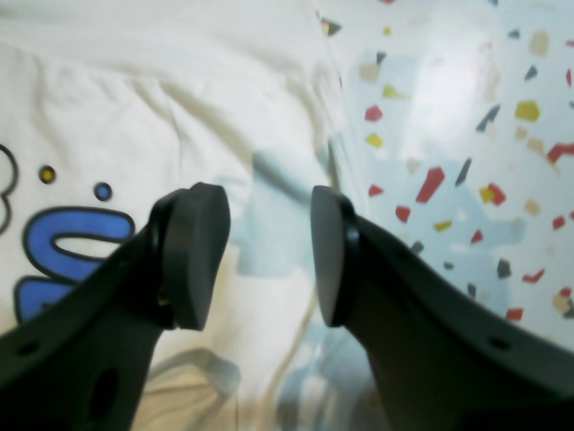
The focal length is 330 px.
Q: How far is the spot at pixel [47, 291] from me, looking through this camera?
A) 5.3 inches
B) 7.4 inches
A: B
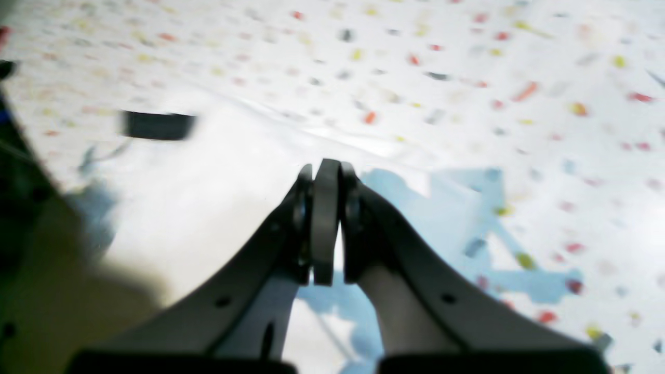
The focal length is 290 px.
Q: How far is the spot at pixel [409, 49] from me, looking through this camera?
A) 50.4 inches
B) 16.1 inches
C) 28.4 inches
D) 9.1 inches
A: D
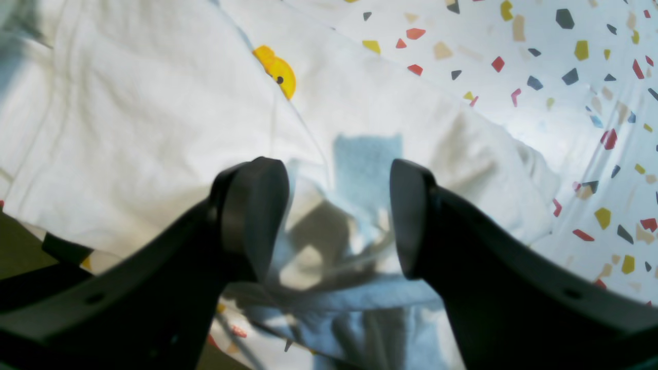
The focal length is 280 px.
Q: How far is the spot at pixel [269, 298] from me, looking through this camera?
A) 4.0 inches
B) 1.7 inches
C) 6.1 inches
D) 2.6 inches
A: C
